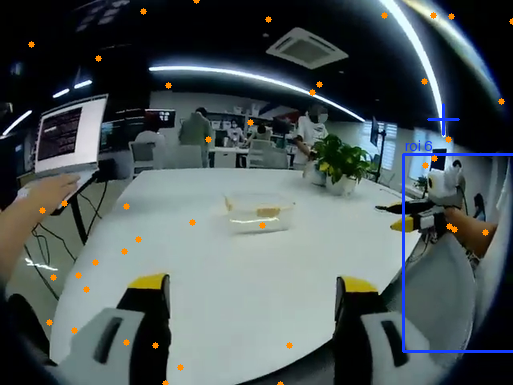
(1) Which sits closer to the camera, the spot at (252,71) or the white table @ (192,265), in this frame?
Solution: the white table @ (192,265)
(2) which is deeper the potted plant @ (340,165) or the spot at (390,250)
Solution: the potted plant @ (340,165)
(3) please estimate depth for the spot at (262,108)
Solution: 5795 millimetres
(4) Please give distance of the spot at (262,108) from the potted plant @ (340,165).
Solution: 5963 millimetres
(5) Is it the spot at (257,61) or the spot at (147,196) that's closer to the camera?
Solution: the spot at (147,196)
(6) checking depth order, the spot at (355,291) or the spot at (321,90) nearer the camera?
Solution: the spot at (355,291)
